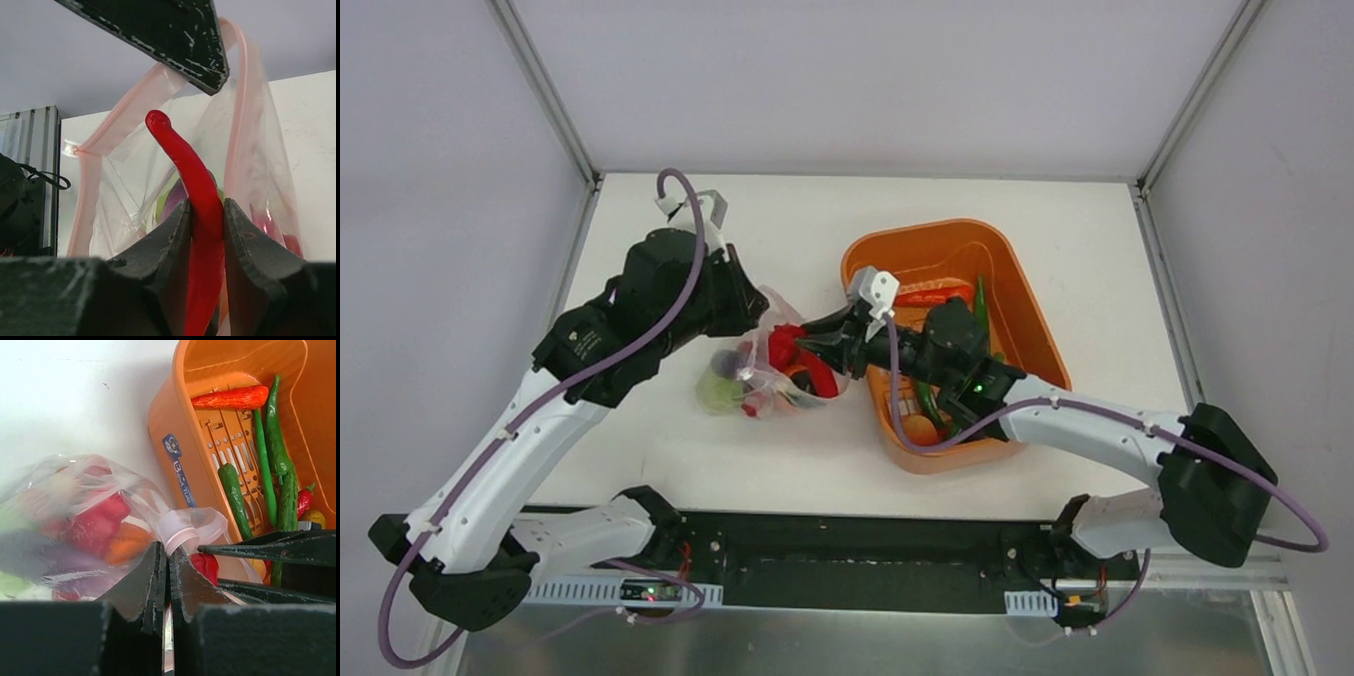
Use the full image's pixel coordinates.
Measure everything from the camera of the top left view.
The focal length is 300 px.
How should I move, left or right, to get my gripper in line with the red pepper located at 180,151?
Left
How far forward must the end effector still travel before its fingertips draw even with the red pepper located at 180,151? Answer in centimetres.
Approximately 1.0 cm
